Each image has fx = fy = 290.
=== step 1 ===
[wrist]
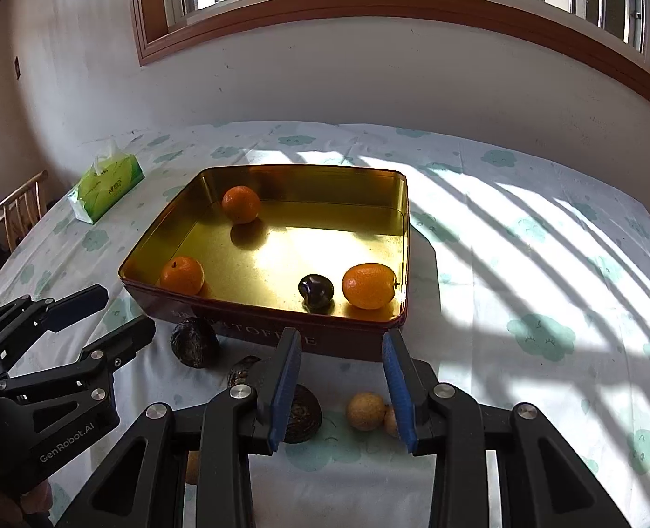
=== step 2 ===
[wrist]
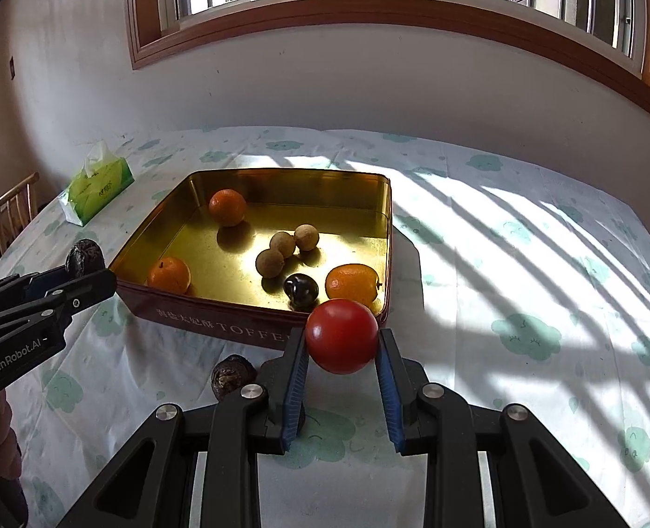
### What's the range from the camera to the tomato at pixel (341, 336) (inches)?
Roughly 4.1 inches.

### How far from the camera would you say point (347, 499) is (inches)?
Roughly 4.9 inches.

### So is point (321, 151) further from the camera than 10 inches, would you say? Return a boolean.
True

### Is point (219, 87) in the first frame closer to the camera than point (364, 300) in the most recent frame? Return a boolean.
False

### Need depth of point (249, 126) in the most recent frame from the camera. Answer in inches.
Roughly 21.1 inches.

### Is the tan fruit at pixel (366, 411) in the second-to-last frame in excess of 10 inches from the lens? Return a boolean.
False

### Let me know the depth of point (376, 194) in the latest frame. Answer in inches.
Roughly 11.5 inches.

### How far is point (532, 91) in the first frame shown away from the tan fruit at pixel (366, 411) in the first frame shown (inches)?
Roughly 25.0 inches.

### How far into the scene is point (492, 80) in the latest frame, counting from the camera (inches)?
Roughly 16.5 inches.

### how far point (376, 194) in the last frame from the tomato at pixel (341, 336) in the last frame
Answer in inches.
Roughly 8.7 inches.

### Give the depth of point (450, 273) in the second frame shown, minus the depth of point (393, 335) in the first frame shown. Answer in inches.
5.3 inches.

